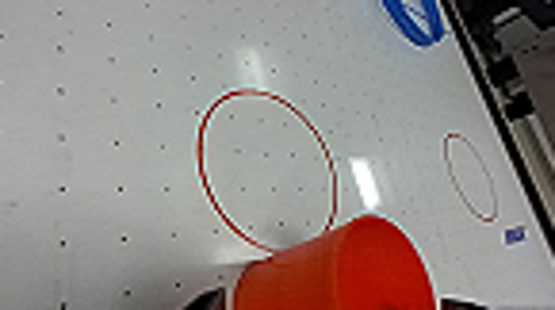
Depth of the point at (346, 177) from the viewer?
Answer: 29.3 cm
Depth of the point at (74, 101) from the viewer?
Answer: 17.8 cm
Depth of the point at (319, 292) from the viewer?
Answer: 13.6 cm
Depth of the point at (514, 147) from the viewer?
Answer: 59.0 cm
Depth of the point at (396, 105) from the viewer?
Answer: 39.9 cm
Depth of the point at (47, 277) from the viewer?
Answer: 14.4 cm
